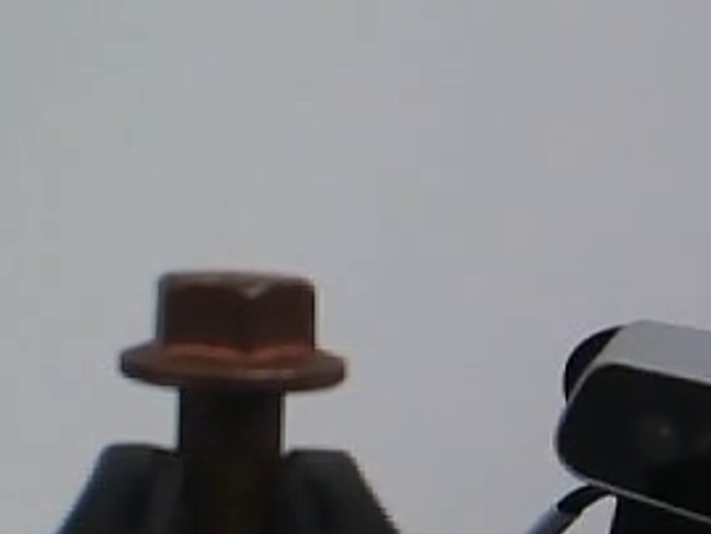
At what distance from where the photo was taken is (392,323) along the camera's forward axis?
595 mm

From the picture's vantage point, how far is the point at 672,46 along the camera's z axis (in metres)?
0.537

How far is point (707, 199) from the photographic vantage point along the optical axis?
21.44 inches

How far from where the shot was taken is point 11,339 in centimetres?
66.3

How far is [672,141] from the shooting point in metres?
0.545

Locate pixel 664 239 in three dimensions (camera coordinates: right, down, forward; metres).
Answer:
(0.125, -0.012, 0.551)

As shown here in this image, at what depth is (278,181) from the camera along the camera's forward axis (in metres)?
0.598

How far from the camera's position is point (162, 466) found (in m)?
0.111

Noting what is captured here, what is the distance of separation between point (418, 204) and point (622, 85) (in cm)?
9.9

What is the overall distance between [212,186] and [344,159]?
6.7cm

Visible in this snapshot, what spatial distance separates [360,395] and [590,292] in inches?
4.49

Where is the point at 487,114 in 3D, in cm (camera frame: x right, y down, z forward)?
(5.6, -6.5, 56.5)

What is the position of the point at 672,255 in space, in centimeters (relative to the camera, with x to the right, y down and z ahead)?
(12.8, -0.5, 55.2)

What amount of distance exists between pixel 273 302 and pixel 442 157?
1.530ft

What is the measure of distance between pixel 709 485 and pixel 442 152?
37.0 cm

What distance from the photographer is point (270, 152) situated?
1.956 ft

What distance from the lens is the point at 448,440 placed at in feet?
1.964

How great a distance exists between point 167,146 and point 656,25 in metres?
0.225
